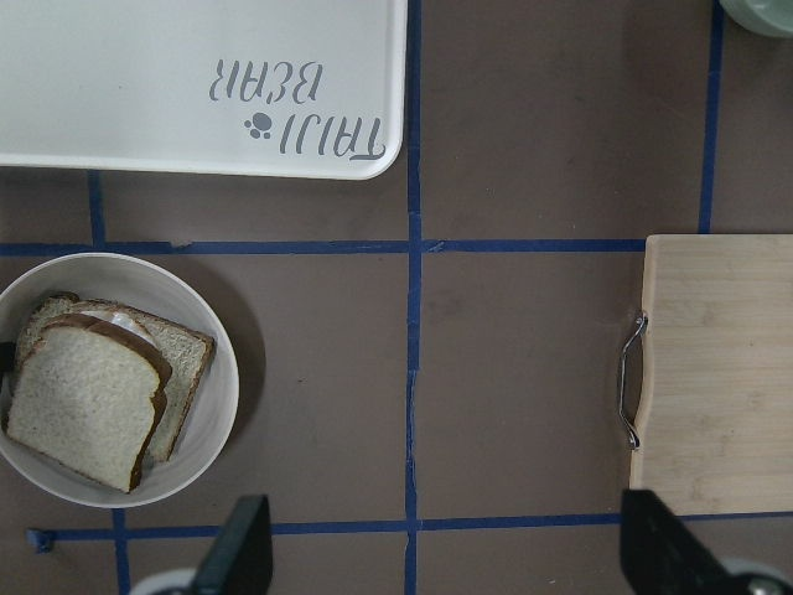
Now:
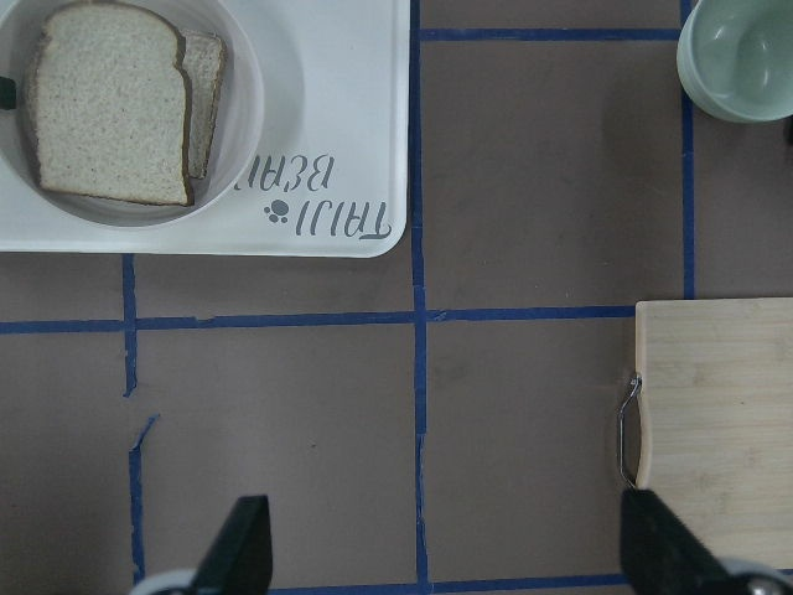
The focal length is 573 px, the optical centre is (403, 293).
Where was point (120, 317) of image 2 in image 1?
[89, 241]
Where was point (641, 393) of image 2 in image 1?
[646, 332]
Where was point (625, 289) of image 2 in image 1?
[636, 221]
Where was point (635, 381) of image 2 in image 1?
[640, 319]
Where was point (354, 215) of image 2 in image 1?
[345, 132]
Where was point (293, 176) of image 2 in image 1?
[276, 86]
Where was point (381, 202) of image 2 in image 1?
[374, 118]
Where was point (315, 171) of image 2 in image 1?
[301, 81]
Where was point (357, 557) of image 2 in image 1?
[344, 493]
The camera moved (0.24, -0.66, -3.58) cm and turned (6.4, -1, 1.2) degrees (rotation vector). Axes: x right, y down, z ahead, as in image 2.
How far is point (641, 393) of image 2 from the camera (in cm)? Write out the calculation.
Match in image 1: (646, 332)
Lens distortion: small
Corrected for the turn = (646, 332) rotated by (-6.4, 1, -1.2) degrees = (663, 392)
Disparity in x = 663 - 641 = 22 px
Pixels from centre = 663 - 403 = 260 px
Depth = (focal length * move right - pixels from centre * move ahead) / disparity = (573 * 0.24 - 260 * (-3.58)) / 22 = (137.52 - (-930.8)) / 22 = 1068.32 / 22 = 48.6 cm
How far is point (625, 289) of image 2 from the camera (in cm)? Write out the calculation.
Match in image 1: (636, 221)
Lens distortion: small
Corrected for the turn = (636, 221) rotated by (-6.4, 1, -1.2) degrees = (645, 280)
Disparity in x = 645 - 625 = 20 px
Pixels from centre = 645 - 403 = 242 px
Depth = (focal length * move right - pixels from centre * move ahead) / disparity = (573 * 0.24 - 242 * (-3.58)) / 20 = (137.52 - (-866.36)) / 20 = 1003.88 / 20 = 50.2 cm
